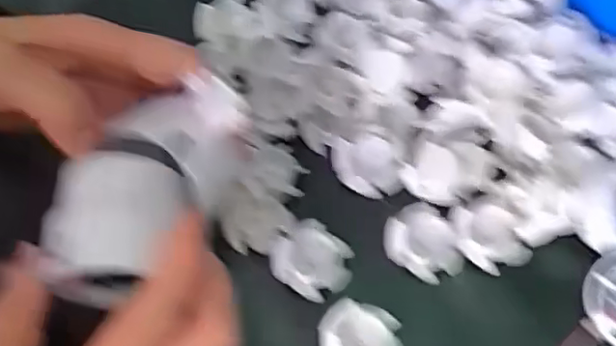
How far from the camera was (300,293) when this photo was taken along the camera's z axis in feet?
1.142

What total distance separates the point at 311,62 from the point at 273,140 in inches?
2.27

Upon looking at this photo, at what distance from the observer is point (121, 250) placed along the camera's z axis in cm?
22.9

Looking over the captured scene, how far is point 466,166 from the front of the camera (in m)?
0.374

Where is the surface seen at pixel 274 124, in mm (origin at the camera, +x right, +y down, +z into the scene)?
(-20, -30, 378)

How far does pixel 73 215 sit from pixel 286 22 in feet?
0.740

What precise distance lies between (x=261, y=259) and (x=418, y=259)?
3.57 inches

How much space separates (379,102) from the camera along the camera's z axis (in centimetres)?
38.7

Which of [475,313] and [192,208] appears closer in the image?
[192,208]

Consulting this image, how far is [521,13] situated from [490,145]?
0.088 meters

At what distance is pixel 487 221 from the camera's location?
36.5 cm

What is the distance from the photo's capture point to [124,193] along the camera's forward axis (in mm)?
239

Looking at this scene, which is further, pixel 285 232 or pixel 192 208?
pixel 285 232

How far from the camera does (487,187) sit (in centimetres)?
37.1

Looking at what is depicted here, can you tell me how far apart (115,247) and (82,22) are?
0.324ft

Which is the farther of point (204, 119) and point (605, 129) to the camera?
point (605, 129)

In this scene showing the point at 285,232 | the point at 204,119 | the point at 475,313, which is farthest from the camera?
the point at 475,313

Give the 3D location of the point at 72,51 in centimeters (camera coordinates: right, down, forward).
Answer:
(-9.9, -5.1, 26.0)

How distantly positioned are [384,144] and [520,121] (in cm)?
8.0

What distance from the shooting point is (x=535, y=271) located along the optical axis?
1.301 feet

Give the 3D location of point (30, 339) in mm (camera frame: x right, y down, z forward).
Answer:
(-105, 63, 234)

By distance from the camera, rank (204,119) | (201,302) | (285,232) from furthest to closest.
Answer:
(285,232)
(204,119)
(201,302)

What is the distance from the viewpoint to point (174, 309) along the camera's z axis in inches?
8.85
